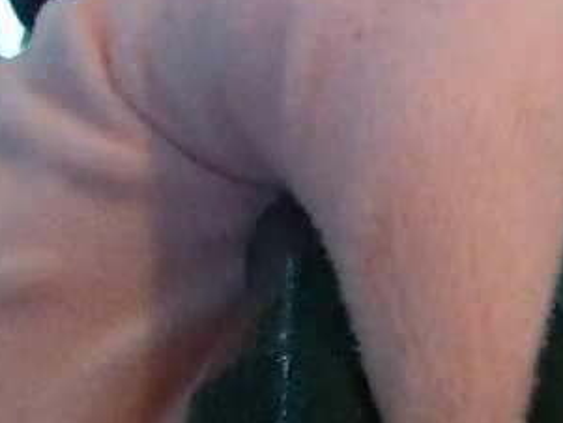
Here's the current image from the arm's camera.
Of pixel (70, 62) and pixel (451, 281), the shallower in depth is pixel (451, 281).
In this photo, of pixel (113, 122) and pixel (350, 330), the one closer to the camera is pixel (350, 330).
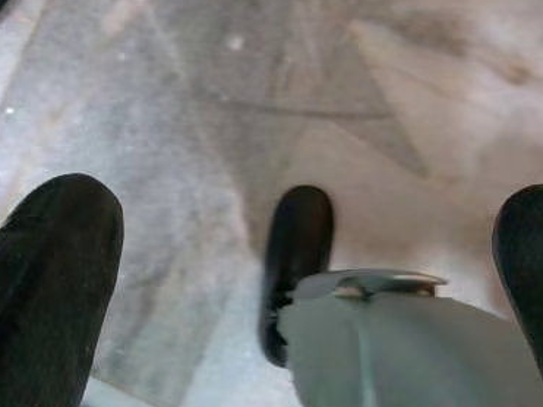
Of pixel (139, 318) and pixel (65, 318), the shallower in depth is pixel (65, 318).
